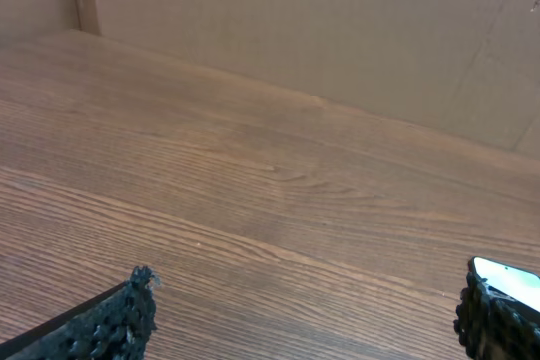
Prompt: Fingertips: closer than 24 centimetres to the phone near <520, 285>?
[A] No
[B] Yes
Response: [A]

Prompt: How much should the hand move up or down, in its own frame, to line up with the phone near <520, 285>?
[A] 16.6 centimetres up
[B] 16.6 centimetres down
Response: [B]

